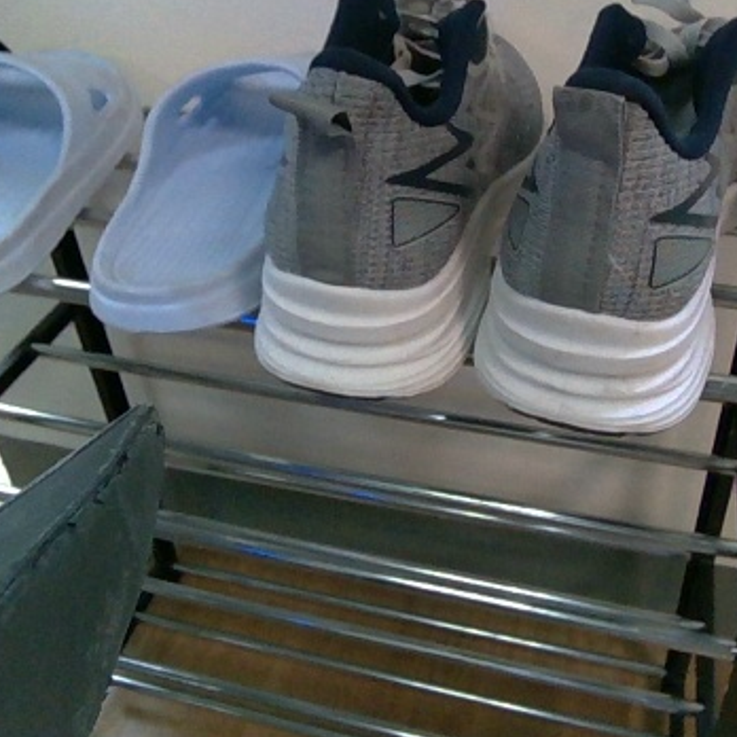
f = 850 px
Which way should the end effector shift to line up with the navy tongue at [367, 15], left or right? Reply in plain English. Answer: That's left.
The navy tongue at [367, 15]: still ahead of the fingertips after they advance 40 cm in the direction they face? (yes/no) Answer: No
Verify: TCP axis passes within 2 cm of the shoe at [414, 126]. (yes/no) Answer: No
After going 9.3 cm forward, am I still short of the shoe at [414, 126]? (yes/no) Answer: Yes
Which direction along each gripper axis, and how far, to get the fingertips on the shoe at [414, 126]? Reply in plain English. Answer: It's 1.9 cm left, 3.6 cm down and 18.8 cm forward.
